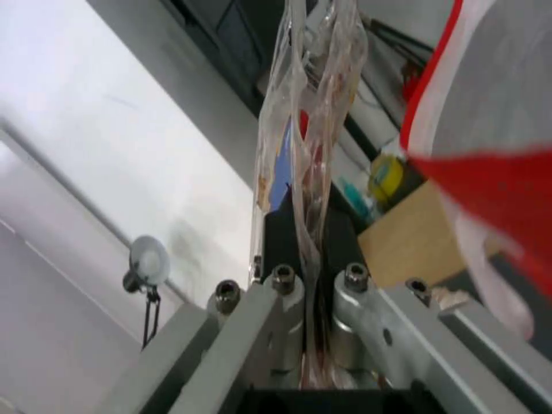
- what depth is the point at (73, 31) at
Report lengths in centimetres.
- It's 73.1 centimetres away.
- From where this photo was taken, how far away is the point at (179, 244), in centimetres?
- About 98.9 centimetres from the camera.
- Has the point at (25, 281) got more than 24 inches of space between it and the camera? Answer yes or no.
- Yes
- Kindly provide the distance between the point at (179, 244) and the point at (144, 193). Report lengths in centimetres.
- Straight line: 17.4 centimetres.
